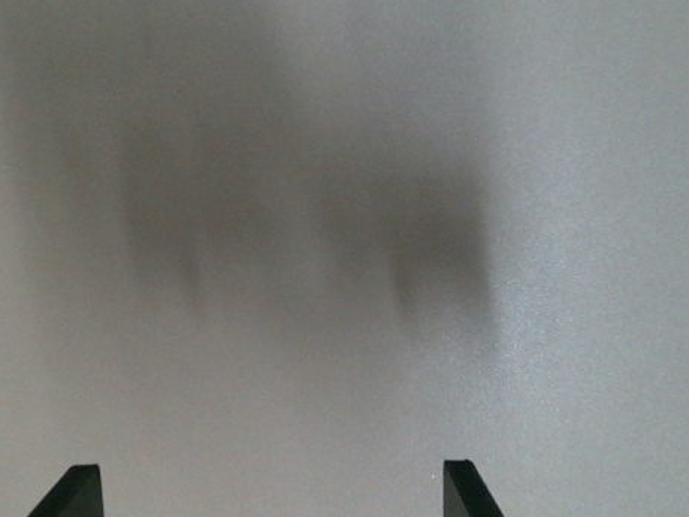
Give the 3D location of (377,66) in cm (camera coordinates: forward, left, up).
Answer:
(23.9, -1.3, 7.9)

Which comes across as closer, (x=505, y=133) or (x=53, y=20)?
(x=505, y=133)

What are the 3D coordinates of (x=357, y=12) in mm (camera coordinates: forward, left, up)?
(238, -5, 101)

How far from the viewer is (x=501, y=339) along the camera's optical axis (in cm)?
24.3

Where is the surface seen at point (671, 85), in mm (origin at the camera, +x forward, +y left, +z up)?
(225, -124, 65)

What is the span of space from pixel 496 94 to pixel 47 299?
0.225 meters

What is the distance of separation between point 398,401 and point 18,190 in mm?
204

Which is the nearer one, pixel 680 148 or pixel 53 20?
pixel 680 148

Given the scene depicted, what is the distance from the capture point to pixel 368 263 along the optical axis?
24.9cm

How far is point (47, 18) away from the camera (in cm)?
25.8

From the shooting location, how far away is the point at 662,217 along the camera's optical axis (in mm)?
230

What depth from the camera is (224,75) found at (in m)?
0.249

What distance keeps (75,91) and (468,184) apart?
0.182 m

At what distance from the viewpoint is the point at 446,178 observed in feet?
0.789

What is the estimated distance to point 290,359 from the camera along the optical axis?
0.844ft

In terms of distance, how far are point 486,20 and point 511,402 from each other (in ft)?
0.512

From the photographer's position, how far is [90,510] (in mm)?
138

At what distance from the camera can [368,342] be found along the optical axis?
0.825 ft

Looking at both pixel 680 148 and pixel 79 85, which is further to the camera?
pixel 79 85

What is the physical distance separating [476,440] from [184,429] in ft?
0.435

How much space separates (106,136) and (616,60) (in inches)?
8.54
